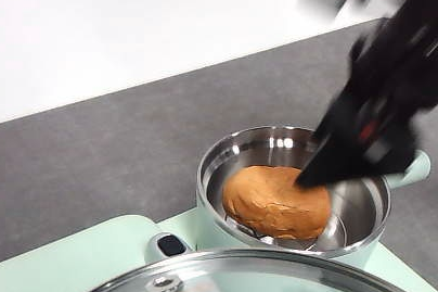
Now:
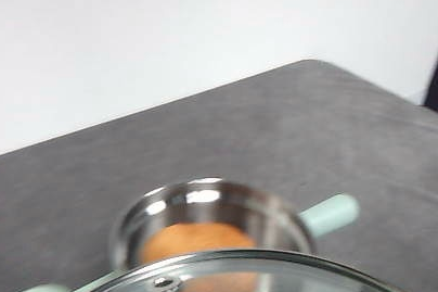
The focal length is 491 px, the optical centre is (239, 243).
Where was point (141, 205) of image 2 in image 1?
[221, 148]
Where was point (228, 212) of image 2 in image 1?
[305, 158]
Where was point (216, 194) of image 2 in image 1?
[293, 142]
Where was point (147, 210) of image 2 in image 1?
[230, 150]
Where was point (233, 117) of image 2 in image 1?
[306, 74]
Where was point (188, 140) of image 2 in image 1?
[260, 94]
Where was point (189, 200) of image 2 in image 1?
[268, 144]
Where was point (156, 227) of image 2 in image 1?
[237, 167]
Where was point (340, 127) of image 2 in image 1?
hidden
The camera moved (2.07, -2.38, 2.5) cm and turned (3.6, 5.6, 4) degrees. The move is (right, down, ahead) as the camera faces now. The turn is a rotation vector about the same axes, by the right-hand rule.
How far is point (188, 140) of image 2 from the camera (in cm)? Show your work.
Same point in image 1: (260, 94)
Lens distortion: small
With the camera's turn undone = (260, 94) rotated by (-3.6, -5.6, -4) degrees = (203, 127)
Parallax in x = 203 - 188 = 15 px
Pixels from centre = 203 - 239 = -36 px
Depth = (focal length · move right - pixels from centre · move ahead) / parallax = (491 · 2.07 - (-36) · 2.5) / 15 = (1016.37 - (-90)) / 15 = 1106.37 / 15 = 73.8 cm
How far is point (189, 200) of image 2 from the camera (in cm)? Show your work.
Same point in image 1: (268, 144)
Lens distortion: small
With the camera's turn undone = (268, 144) rotated by (-3.6, -5.6, -4) degrees = (214, 176)
Parallax in x = 214 - 189 = 25 px
Pixels from centre = 214 - 239 = -25 px
Depth = (focal length · move right - pixels from centre · move ahead) / parallax = (491 · 2.07 - (-25) · 2.5) / 25 = (1016.37 - (-62.5)) / 25 = 1078.87 / 25 = 43.2 cm
